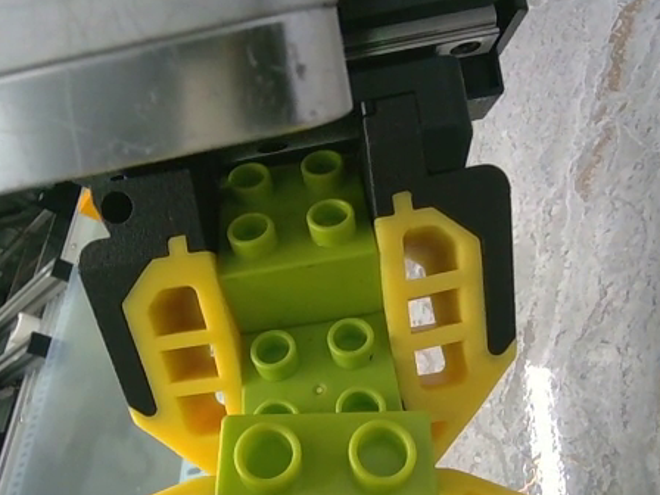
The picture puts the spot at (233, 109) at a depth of 4.8 centimeters.
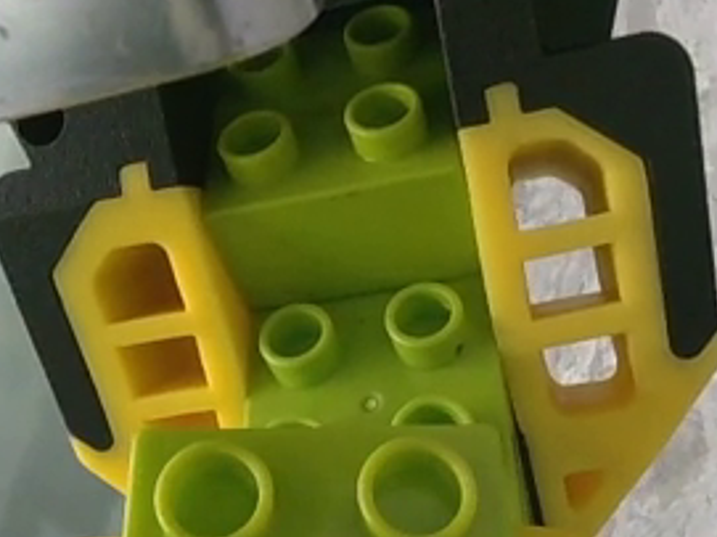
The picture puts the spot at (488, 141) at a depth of 11.4 centimeters.
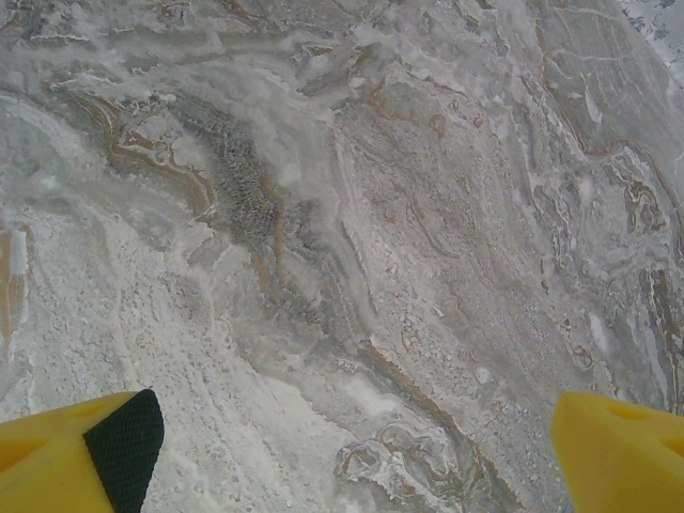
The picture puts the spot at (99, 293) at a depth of 19.6 centimeters.
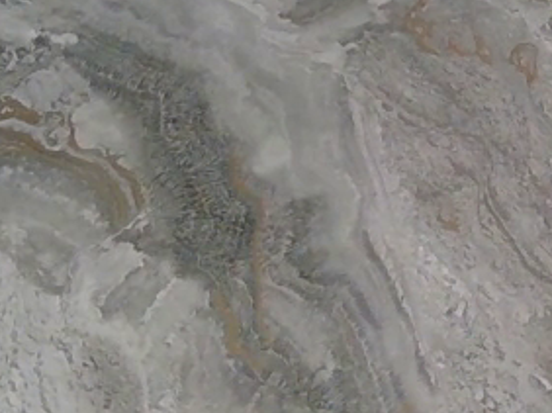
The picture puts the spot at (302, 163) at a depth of 26.2 centimeters.
